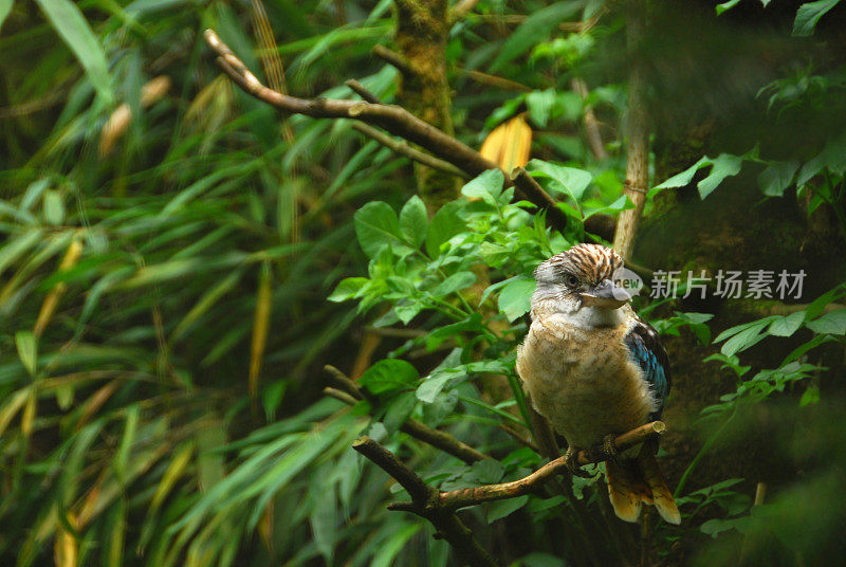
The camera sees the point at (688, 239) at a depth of 1.45 m.
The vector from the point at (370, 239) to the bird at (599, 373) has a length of 0.34 m.
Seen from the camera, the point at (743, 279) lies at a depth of 1.43 m.
